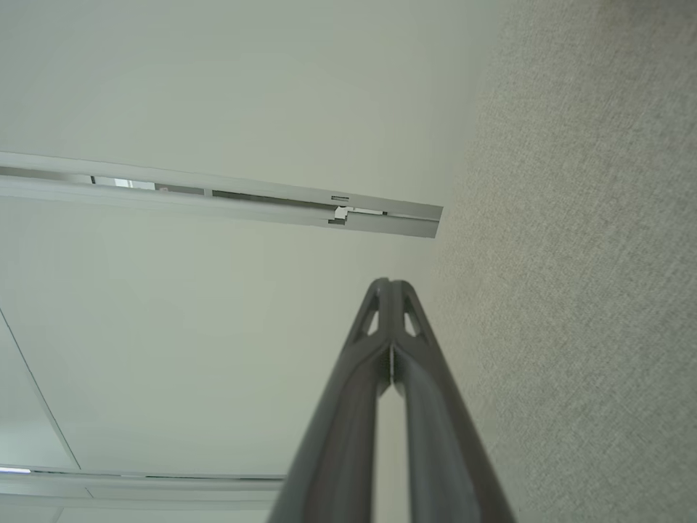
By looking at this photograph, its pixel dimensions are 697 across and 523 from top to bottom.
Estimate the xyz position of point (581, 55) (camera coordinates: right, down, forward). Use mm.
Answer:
(129, -115, 184)

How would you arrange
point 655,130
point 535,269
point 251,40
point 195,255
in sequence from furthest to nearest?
point 195,255, point 251,40, point 535,269, point 655,130

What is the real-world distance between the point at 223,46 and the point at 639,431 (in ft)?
1.749

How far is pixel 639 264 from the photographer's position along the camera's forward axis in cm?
13.8

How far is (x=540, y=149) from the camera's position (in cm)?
21.5

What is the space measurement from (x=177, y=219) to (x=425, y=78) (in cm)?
42.3

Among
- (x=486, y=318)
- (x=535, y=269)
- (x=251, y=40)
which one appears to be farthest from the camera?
(x=251, y=40)

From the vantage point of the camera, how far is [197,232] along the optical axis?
57.9 centimetres

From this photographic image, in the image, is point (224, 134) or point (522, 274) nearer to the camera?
point (522, 274)

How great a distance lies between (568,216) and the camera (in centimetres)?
18.4

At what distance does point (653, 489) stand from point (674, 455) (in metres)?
0.019

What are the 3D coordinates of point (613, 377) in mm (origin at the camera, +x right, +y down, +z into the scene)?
(117, 51, 146)

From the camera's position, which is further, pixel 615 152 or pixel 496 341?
pixel 496 341

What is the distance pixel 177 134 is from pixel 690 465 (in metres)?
0.585

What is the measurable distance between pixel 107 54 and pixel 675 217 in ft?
1.920

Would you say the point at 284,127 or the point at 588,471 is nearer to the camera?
the point at 588,471

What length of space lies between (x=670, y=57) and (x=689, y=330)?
4.32 inches

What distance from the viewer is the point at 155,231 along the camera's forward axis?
1.890 ft

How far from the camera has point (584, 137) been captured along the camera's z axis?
0.578ft

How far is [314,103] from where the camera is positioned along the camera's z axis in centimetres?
49.2

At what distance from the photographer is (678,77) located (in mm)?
126

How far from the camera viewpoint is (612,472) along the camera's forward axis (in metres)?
0.143

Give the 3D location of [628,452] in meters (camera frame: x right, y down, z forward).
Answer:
(0.116, 0.080, 0.136)
